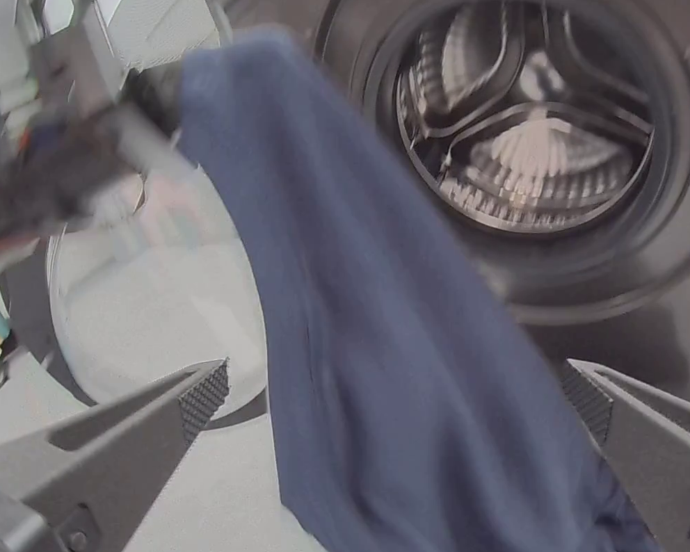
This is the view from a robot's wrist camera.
in the picture how much farther away point 447,92 is than point 524,236
(in meters) -> 0.165
in the picture how much farther away point 453,144 is than point 635,4
(in meters) -> 0.481
in the picture how much farther away point 102,57 is than point 565,6
(in meters) -> 1.840
point 677,160 further than 0.1m from cam -> yes
In the actual world, point 635,4 is how far from point 524,236? (in meters) -> 0.295
What distance separates point 102,57 from point 565,6? (in meters) -> 2.968
